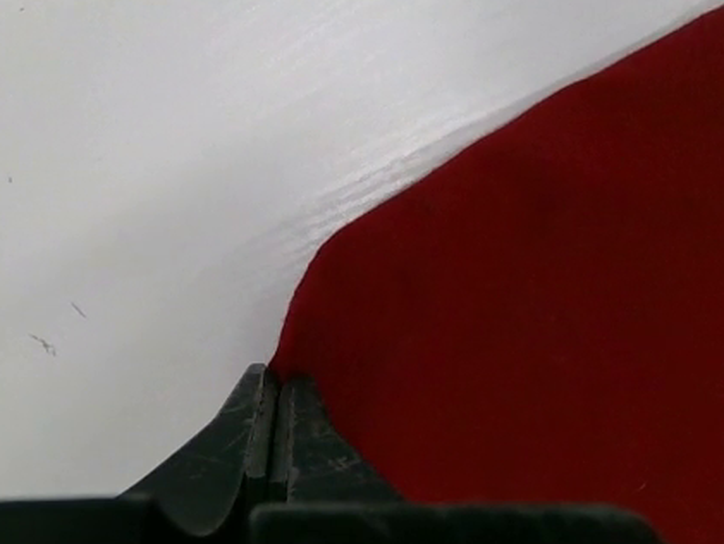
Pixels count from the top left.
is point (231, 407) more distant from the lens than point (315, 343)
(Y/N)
N
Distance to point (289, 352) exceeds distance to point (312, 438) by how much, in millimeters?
~77 mm
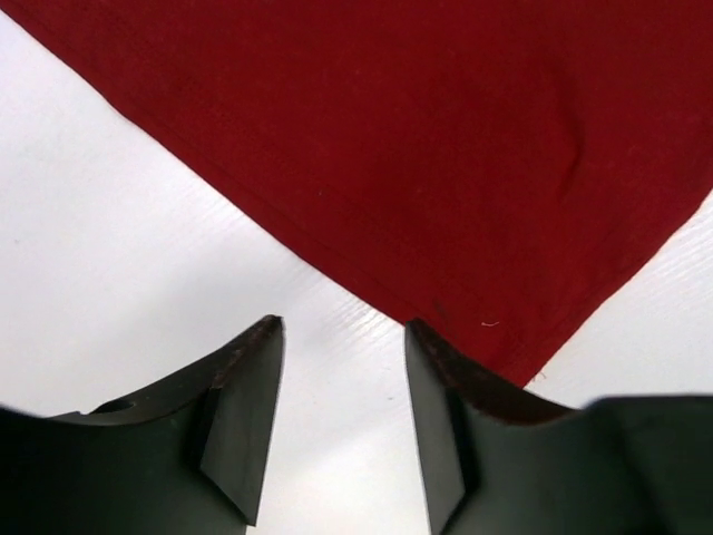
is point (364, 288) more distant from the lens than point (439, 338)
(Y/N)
Y
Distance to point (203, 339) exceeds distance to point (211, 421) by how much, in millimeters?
~159 mm
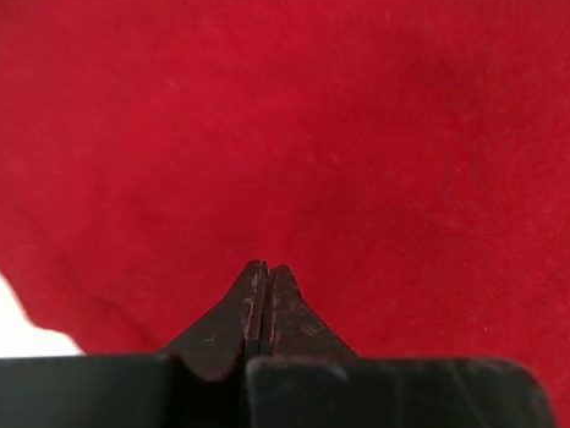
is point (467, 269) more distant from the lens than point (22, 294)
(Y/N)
N
